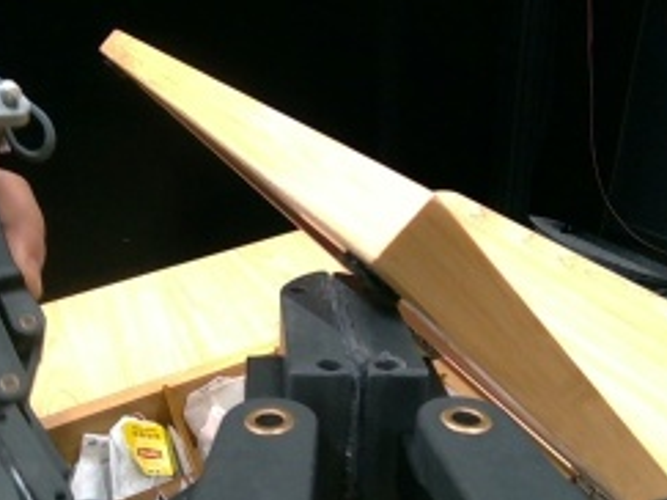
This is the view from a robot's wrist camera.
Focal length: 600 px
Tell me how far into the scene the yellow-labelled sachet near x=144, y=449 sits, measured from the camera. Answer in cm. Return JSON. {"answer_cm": 29.9}
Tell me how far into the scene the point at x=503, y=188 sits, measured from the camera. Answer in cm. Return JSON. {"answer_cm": 171.3}
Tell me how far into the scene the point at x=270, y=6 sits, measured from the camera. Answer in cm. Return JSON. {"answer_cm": 124.0}
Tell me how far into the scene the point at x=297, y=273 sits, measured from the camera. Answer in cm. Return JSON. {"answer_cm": 57.5}
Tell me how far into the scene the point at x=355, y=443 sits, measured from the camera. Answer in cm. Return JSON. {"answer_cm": 7.8}
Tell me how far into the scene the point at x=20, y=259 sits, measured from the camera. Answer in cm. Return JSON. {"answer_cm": 18.4}
